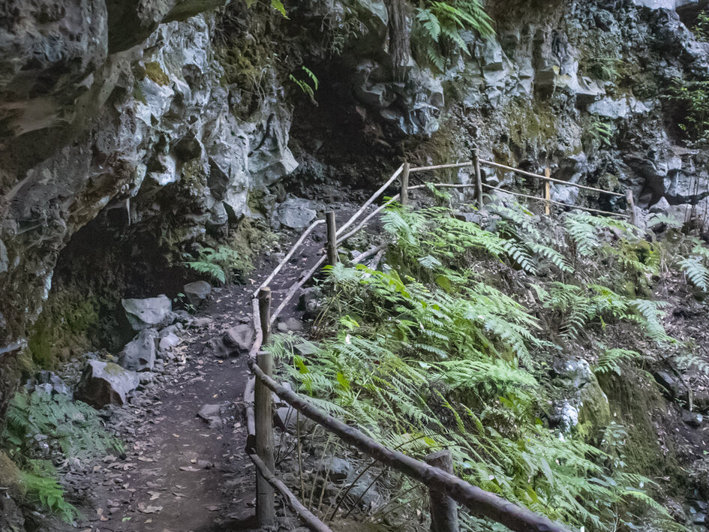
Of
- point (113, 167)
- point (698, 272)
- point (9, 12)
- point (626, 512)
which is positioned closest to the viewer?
point (9, 12)

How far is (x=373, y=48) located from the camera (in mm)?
8966

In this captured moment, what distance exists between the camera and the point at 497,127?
10933 millimetres

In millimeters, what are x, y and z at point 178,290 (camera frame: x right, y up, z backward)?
(-2193, -303, -6845)

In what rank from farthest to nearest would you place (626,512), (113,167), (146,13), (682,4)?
1. (682,4)
2. (626,512)
3. (113,167)
4. (146,13)

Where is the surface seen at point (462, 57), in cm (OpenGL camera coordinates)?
(210, 403, -1035)

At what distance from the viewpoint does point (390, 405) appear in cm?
359

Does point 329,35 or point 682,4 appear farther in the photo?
point 682,4

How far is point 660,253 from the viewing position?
8.74 m

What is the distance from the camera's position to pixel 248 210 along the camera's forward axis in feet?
26.9

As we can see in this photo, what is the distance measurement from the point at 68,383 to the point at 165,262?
6.63 ft

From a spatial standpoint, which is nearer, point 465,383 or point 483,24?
point 465,383

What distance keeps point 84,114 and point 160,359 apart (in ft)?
12.3

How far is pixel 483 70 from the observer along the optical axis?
420 inches

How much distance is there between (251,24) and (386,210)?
3251 mm

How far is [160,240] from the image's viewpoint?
21.7 ft

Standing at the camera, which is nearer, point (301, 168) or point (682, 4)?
point (301, 168)

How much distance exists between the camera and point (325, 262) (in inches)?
254

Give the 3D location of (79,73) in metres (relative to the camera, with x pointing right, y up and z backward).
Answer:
(-0.99, 0.70, -1.99)

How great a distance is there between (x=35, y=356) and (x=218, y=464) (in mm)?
2188

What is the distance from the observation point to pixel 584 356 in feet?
19.9

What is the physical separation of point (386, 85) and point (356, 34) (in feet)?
3.45

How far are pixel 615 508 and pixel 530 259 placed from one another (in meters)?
2.98
